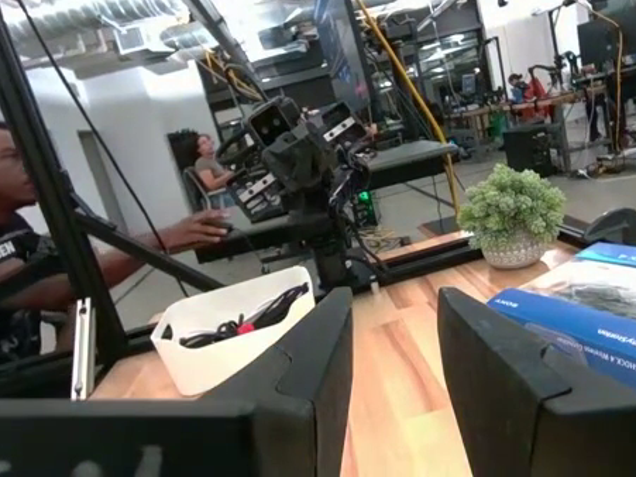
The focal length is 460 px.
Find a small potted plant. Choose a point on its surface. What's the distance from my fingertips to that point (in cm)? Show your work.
Where the fingertips would meet: at (402, 302), depth ≈ 10.9 cm
Small potted plant: at (512, 215), depth ≈ 61.5 cm
Ahead = object depth − fingertip depth = 61.5 − 10.9 = 50.6 cm
Right of the fingertips ≈ 19.8 cm
Down from the fingertips ≈ -3.2 cm
Distance = √(ahead² + right² + down²) = √(50.6² + 19.8² + (-3.2)²) = 54.4 cm
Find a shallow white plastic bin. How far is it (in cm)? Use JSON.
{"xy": [199, 366], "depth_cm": 51.8}
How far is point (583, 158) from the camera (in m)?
4.789
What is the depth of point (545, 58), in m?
5.286
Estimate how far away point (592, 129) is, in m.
4.755
